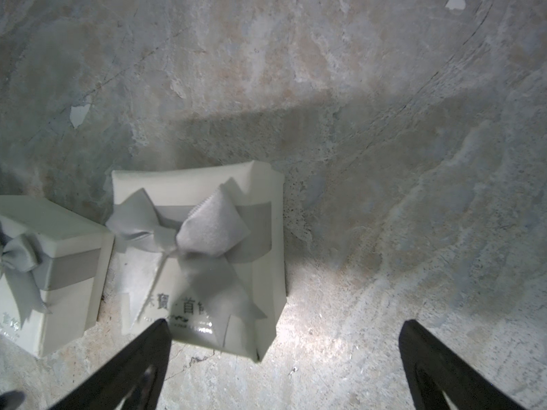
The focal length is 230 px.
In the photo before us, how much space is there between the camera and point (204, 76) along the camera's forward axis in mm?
155

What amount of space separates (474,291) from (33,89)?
0.336 m

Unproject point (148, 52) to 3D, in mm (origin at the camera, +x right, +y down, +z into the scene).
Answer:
(-88, -101, 165)

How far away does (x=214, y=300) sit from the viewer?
8.8 cm

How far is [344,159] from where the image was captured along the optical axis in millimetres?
134

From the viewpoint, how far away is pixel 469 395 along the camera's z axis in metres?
0.060

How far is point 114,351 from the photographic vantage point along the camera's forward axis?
0.594 ft

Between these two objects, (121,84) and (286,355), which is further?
(121,84)

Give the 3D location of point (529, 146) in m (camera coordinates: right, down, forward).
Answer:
(0.130, -0.028, 0.111)

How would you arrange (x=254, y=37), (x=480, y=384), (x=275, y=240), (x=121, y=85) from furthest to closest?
(x=121, y=85), (x=254, y=37), (x=275, y=240), (x=480, y=384)

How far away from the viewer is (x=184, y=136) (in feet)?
0.524

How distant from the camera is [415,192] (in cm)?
12.5

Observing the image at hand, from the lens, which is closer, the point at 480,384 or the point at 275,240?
the point at 480,384

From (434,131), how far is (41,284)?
24.1 cm

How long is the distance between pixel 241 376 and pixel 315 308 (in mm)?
68

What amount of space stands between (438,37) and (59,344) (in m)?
0.287

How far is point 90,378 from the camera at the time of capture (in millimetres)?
67
